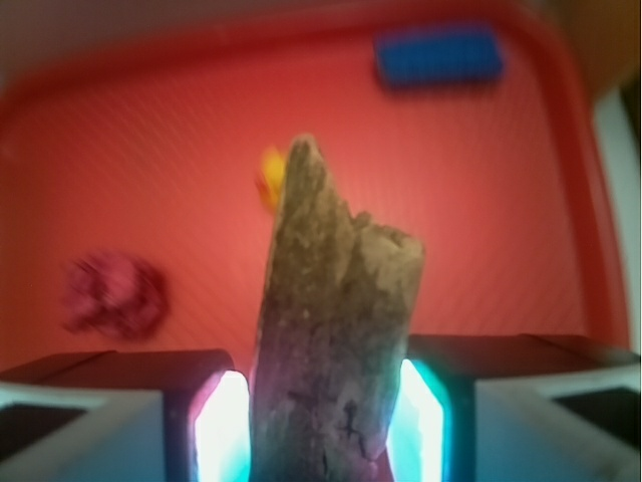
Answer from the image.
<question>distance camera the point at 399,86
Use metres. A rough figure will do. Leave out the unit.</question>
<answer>0.20</answer>
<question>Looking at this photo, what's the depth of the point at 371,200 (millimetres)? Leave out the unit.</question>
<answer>188</answer>
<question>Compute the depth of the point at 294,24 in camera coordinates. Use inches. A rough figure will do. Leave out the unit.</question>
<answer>8</answer>
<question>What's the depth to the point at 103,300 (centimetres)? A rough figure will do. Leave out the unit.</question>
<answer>17</answer>
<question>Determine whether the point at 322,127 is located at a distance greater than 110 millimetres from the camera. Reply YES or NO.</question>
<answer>YES</answer>
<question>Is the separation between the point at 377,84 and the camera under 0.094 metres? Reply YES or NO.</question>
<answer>NO</answer>
